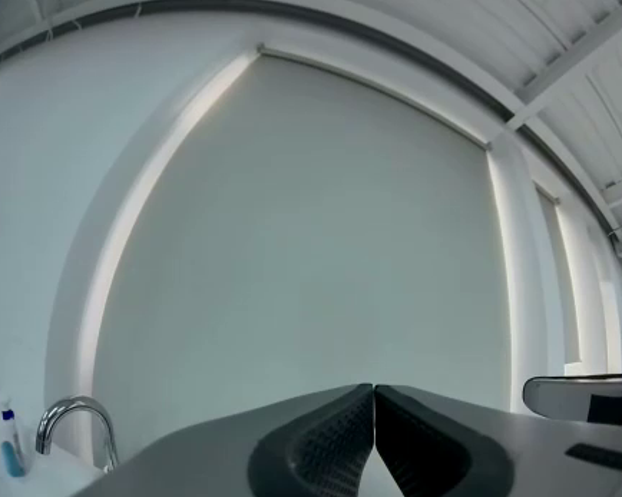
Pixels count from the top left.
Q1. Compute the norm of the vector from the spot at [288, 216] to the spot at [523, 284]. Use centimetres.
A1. 105.8 cm

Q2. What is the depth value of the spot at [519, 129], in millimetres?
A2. 1029 mm

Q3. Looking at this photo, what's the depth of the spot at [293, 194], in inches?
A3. 27.5 in

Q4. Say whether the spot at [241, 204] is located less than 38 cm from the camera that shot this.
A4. nope

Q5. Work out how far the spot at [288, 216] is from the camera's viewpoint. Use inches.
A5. 26.2 in

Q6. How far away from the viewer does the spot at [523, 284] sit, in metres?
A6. 0.680 m

